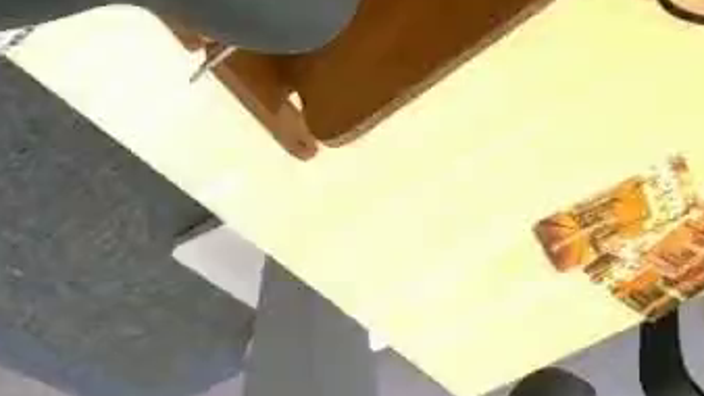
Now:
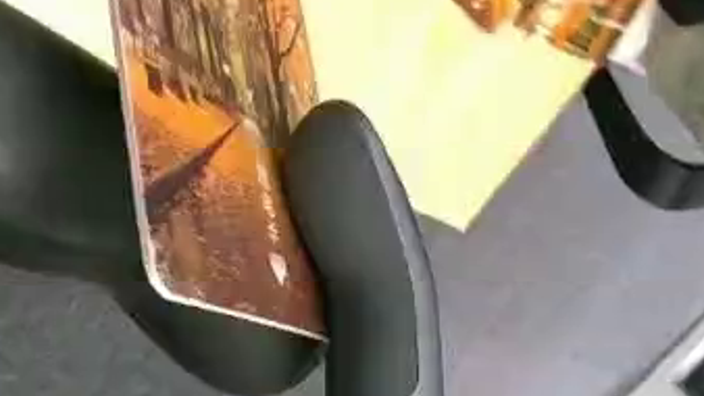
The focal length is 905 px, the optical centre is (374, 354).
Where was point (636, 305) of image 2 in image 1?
out of view
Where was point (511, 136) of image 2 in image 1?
[543, 348]
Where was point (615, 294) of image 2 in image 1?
out of view
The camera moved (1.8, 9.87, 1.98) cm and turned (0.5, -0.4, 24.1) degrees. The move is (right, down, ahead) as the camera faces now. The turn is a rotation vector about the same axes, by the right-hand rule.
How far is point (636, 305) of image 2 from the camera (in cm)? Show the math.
In image 1: out of view, so can't triangulate
Estimated depth ≈ 291.1 cm
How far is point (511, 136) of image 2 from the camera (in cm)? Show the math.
In image 1: (543, 348)
Lens distortion: small
Without the rotation = (543, 348) rotated by (-0.5, 0.4, -24.1) degrees = (534, 286)
Parallax in y = 286 - 136 = 150 px
Pixels from centre = 286 - 354 = -68 px
Depth = (focal length * move down - pixels from centre * move ahead) / parallax = (905 * 9.87 - (-68) * 1.98) / 150 = (8932.35 - (-134.64)) / 150 = 9066.99 / 150 = 60.4 cm
